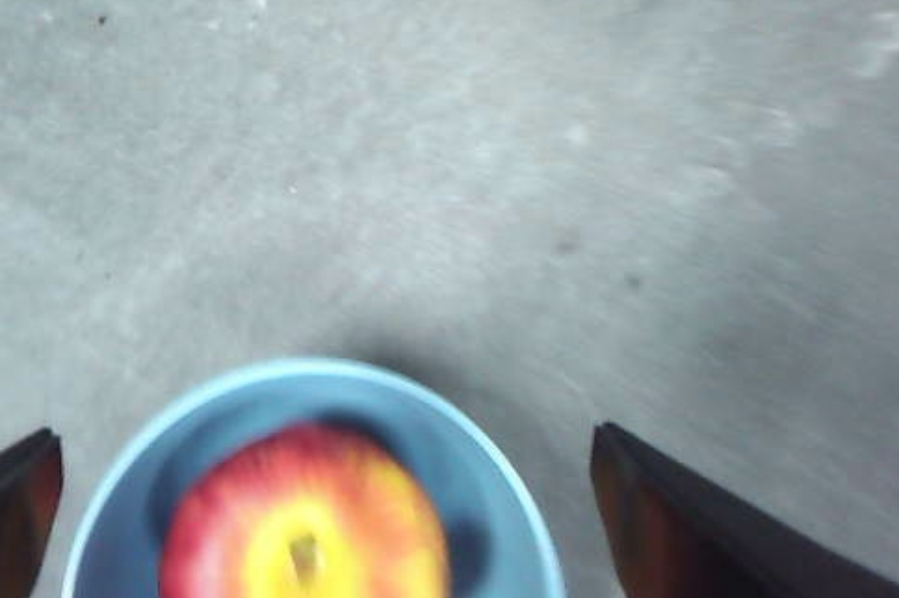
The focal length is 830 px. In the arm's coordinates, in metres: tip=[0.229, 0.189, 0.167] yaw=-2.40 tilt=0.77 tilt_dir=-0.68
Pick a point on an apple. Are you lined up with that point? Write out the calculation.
Apple: pixel (307, 563)
Spot straight below the gripper: (373, 505)
Error right in the picture ≈ -0.016 m
Error up in the picture ≈ -0.013 m
Picture right, in the arm's axes = (cos(yaw), sin(yaw)) = (cos(-2.40), sin(-2.40)) = (-0.737, -0.675)
Picture up, in the arm's axes = (-sin(yaw), cos(yaw)) = (0.675, -0.737)
Move = error right * picture right + error up * picture up = -0.016 * (-0.737, -0.675) + (-0.013) * (0.675, -0.737) = (0.003, 0.020) m
Target = tip + move = (0.229, 0.189) + (0.003, 0.020) = (0.232, 0.209) m
Length of the move = sqrt(0.003^2 + 0.020^2) = 0.02022 m
Lined up (within 0.02 m)? 0.02022 >= 0.02, so no
